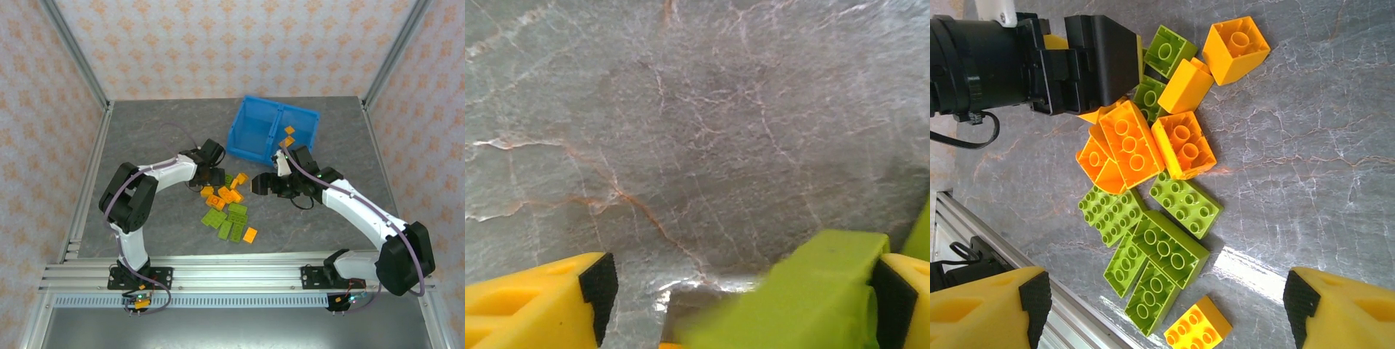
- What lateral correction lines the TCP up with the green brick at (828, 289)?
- 2.0 centimeters right
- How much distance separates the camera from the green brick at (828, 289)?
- ~7.8 centimeters
